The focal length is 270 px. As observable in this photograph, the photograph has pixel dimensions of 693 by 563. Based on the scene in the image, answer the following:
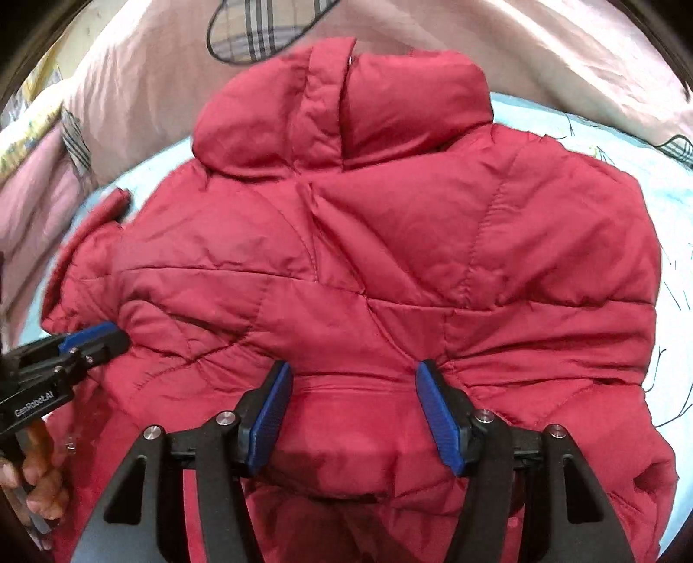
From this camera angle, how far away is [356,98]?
0.148m

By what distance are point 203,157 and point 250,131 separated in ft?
0.184

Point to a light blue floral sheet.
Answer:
[615, 143]

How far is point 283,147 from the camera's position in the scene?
178 mm

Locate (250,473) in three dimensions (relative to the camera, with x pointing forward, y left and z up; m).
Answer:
(0.061, 0.030, -0.052)

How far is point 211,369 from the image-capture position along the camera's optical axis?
0.383 ft

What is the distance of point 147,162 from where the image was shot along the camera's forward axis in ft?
1.041

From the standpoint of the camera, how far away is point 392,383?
116mm

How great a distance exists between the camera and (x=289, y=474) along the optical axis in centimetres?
8.7

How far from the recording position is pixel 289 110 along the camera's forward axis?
6.45 inches

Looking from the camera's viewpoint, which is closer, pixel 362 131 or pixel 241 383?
pixel 241 383

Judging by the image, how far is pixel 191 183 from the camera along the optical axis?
185mm

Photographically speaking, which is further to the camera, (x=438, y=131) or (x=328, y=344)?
(x=438, y=131)

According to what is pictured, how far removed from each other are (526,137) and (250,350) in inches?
9.03

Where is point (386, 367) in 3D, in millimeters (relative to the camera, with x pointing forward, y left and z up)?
(117, -16, -33)

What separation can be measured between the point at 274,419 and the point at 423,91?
0.679 ft

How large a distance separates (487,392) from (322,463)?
0.076m

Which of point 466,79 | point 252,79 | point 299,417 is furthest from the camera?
point 252,79
